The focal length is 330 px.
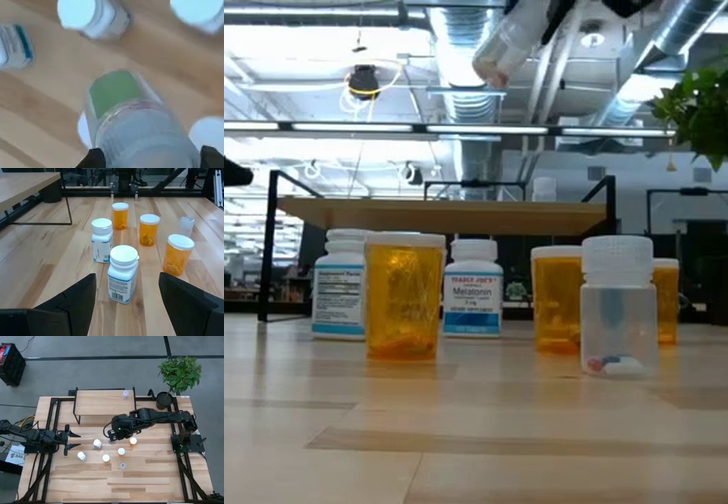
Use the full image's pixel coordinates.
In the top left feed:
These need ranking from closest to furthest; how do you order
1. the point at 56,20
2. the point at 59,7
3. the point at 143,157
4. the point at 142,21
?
the point at 143,157 < the point at 59,7 < the point at 142,21 < the point at 56,20

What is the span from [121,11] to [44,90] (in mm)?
150

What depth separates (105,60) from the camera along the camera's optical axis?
379mm

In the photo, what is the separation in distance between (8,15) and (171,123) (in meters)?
0.36

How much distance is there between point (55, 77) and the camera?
0.41 meters

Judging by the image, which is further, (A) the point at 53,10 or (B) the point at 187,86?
(A) the point at 53,10

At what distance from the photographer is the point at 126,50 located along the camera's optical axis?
36.8cm

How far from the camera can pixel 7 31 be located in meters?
0.38

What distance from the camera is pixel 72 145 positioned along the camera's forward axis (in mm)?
406

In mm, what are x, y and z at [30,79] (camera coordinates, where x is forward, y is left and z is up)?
(421, 105, 5)

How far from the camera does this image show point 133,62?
0.37 metres

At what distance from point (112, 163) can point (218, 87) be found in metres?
0.26

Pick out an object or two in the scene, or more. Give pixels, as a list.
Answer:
- clear bottle [136,143]

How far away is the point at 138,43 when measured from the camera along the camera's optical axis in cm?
36.2

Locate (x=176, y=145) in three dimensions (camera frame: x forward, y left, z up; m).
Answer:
(0.099, -0.020, -0.019)

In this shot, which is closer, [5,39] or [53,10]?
[5,39]

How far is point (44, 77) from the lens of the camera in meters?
0.41
